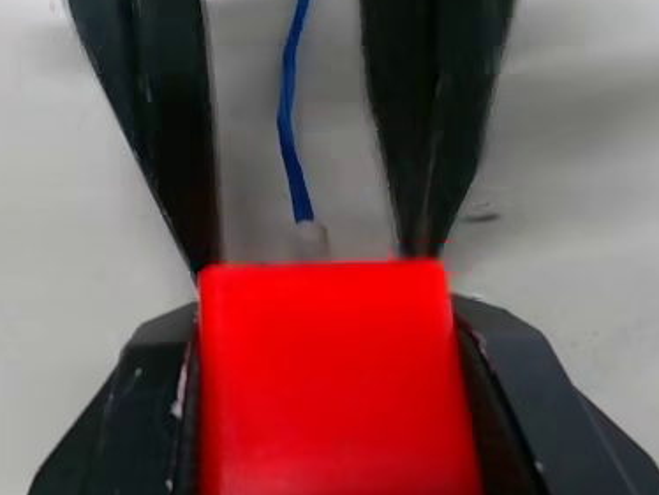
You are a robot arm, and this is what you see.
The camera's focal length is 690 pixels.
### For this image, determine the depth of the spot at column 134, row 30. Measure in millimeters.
83 mm

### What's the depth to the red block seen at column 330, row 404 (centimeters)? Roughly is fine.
7 cm

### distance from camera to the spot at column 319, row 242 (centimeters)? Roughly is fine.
10 cm

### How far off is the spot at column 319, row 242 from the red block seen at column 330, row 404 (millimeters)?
37 mm

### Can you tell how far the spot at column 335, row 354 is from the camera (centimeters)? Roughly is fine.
8 cm

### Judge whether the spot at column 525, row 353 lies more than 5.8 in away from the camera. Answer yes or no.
No

